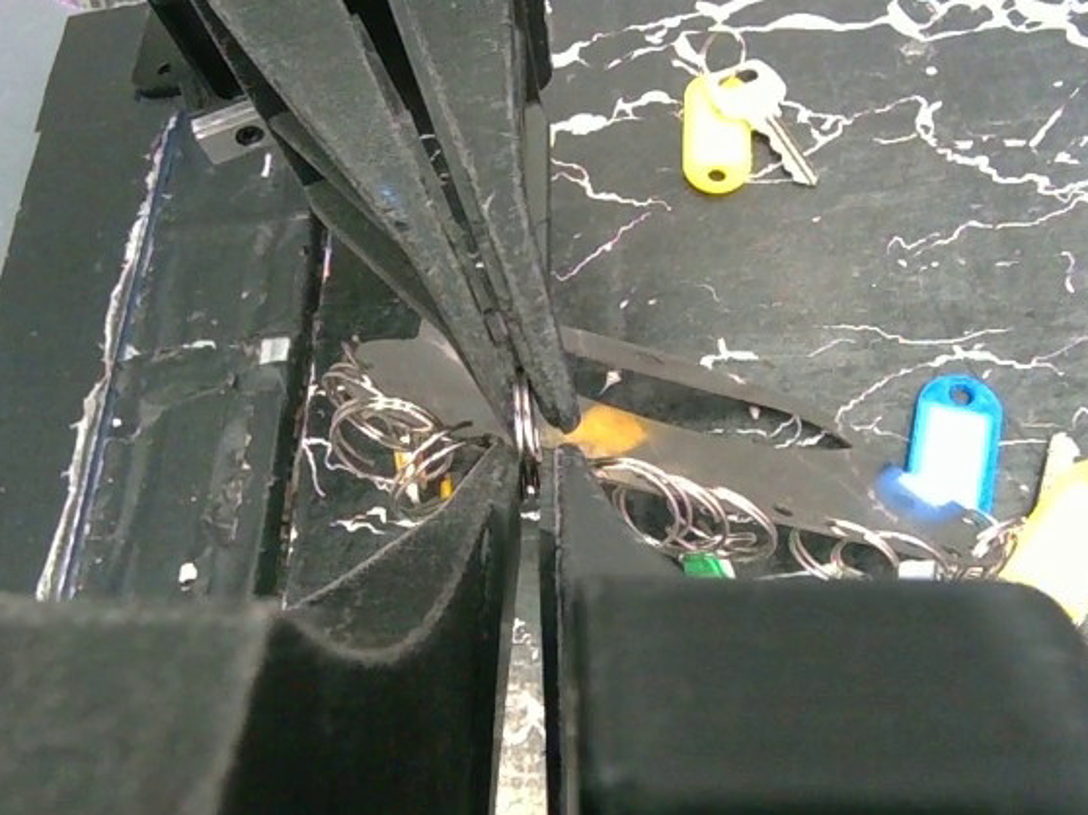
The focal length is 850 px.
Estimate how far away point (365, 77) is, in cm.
12.5
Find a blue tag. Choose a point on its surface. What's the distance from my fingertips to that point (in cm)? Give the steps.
Where the fingertips would meet: pixel (528, 461), depth ≈ 14.9 cm
Blue tag: pixel (946, 465), depth ≈ 21.5 cm
Ahead = object depth − fingertip depth = 21.5 − 14.9 = 6.6 cm
Right of the fingertips ≈ 10.3 cm
Down from the fingertips ≈ 0.9 cm
Straight-line distance = √(ahead² + right² + down²) = √(6.6² + 10.3² + 0.9²) = 12.3 cm
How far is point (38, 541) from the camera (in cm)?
26.1
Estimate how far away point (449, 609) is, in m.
0.076
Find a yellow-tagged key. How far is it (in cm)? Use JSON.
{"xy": [1085, 527], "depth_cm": 21.5}
